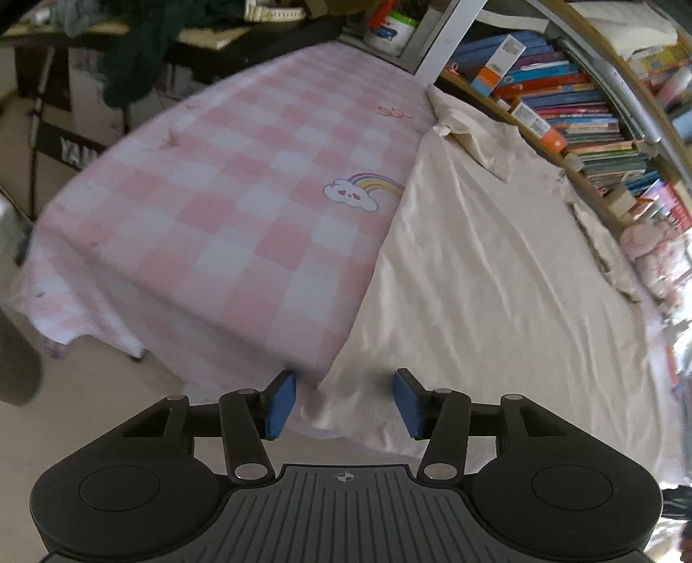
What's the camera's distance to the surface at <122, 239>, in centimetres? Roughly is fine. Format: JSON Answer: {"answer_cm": 14}
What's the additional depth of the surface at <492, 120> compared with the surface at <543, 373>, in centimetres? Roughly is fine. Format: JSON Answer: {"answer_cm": 30}
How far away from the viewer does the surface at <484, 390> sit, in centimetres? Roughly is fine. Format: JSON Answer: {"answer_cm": 18}
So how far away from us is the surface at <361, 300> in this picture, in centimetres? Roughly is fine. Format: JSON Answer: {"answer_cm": 18}
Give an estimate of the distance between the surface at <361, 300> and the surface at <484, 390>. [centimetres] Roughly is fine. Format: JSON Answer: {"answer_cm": 10}
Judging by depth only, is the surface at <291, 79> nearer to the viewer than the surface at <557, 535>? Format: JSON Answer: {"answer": false}
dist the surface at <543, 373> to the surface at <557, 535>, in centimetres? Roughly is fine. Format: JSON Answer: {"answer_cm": 22}
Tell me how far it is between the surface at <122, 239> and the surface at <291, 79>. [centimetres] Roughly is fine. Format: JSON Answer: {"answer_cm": 27}
